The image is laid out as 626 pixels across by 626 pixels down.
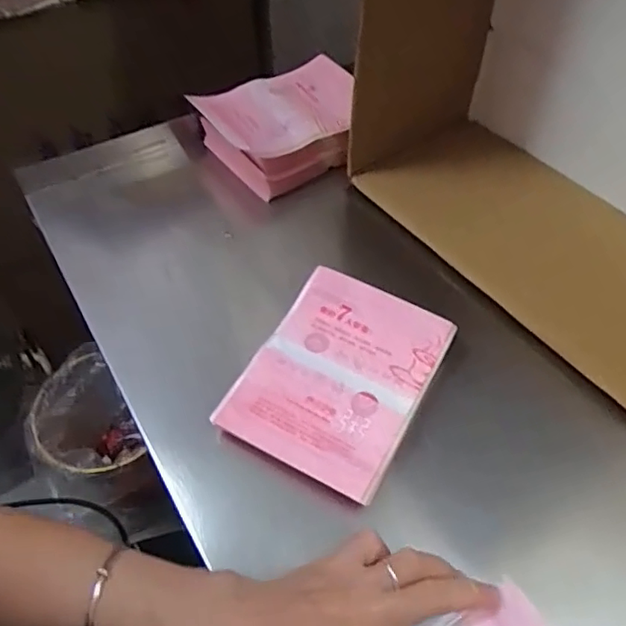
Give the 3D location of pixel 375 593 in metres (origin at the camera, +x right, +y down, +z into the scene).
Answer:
(0.036, 0.163, 0.339)

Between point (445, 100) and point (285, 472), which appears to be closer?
point (285, 472)

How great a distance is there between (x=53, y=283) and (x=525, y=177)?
0.745 meters

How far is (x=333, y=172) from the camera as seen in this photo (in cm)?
60.3

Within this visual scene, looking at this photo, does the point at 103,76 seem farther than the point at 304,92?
Yes

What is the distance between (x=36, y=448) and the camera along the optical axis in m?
0.875

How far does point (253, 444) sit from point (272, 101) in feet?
1.239

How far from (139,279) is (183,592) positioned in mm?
526

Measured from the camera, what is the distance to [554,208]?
0.555 m

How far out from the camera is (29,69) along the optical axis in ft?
2.311

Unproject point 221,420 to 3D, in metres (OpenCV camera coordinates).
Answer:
(-0.065, 0.077, 0.416)

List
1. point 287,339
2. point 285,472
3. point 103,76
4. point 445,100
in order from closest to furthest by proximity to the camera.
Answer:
point 285,472 < point 287,339 < point 445,100 < point 103,76

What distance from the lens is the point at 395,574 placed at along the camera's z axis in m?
0.348

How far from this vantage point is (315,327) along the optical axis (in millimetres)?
468

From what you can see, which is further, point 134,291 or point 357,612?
point 134,291

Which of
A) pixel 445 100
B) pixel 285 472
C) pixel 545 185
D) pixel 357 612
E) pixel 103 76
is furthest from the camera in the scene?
pixel 103 76

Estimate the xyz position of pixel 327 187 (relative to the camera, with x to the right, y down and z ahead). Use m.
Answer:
(0.015, -0.129, 0.604)

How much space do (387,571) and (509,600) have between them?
3.28 inches

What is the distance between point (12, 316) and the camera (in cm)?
100.7

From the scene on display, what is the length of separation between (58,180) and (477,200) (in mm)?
414

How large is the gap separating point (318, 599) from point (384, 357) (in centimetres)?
18.6

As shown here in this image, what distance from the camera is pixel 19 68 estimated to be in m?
0.695

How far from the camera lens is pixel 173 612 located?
333 mm
